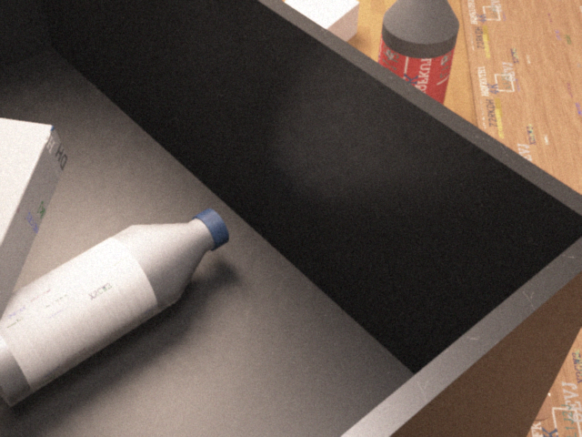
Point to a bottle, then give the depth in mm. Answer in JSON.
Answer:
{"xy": [98, 299], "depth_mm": 517}

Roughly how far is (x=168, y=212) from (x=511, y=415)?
1.105 ft

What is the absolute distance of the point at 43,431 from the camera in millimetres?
514

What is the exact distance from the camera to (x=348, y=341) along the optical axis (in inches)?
22.23

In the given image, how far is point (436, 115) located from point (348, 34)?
0.44 m

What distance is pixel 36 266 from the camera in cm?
60.8

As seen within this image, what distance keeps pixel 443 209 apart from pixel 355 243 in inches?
4.04

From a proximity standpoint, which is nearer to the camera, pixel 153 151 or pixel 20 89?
pixel 153 151

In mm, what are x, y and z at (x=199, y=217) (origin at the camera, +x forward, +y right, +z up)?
(583, -68, 1)

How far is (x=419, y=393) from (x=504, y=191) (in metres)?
0.14

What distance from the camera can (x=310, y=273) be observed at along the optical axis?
1.955 feet

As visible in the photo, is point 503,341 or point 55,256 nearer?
point 503,341

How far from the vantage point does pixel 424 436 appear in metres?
0.32

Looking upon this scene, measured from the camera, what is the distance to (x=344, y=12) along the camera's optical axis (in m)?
0.79

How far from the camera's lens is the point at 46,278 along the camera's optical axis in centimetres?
52.3

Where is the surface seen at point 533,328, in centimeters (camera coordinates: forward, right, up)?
(33.4, 10.4, -4.7)

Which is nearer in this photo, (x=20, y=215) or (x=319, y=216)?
(x=20, y=215)

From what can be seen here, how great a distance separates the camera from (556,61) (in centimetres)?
203.7
